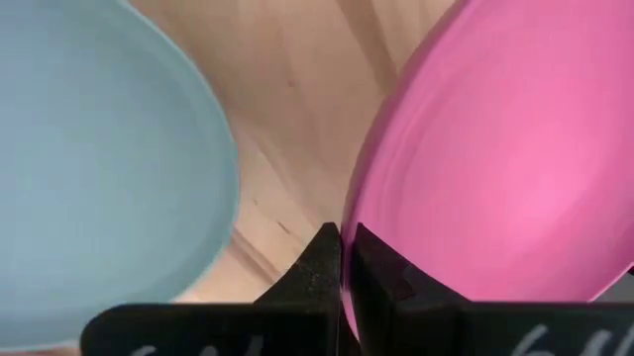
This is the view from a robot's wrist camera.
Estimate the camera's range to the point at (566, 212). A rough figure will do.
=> 0.16 meters.
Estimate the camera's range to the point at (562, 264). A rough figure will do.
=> 0.17 meters.
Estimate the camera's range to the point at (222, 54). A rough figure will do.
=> 0.16 meters.
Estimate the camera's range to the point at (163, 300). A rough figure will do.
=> 0.21 meters.
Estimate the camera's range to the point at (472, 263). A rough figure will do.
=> 0.15 meters.
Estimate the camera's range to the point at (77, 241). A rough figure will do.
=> 0.17 meters.
